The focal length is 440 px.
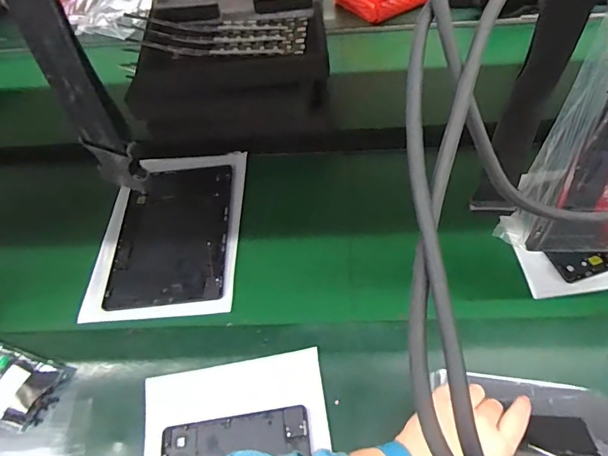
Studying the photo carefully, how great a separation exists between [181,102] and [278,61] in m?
0.171

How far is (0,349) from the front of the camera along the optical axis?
54.8 cm

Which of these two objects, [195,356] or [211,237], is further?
[211,237]

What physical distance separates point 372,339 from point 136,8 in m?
0.921

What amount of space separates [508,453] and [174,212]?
20.27 inches

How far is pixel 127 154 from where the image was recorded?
0.940 ft

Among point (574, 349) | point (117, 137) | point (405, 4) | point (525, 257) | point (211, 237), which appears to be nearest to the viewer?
point (117, 137)

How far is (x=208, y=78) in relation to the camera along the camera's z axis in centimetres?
73.1

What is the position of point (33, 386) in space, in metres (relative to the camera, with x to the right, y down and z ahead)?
(-0.302, 0.178, 0.521)

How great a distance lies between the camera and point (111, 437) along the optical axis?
49.6cm

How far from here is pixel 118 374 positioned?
0.526m

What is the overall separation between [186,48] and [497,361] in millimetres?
657

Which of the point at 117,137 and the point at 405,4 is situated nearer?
the point at 117,137

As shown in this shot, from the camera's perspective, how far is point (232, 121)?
0.742 m

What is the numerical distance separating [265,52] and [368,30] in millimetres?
310

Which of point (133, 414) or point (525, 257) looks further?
point (525, 257)

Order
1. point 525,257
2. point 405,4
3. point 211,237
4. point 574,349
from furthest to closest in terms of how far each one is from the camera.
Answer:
point 405,4
point 211,237
point 525,257
point 574,349

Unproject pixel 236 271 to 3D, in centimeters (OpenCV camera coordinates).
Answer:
(-8.8, 5.7, 59.2)

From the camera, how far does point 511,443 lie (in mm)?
362

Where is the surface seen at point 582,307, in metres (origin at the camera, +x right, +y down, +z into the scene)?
(0.334, 0.095, 0.507)

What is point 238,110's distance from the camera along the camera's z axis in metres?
0.741

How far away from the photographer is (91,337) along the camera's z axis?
57.0cm

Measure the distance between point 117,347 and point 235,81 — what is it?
0.439m
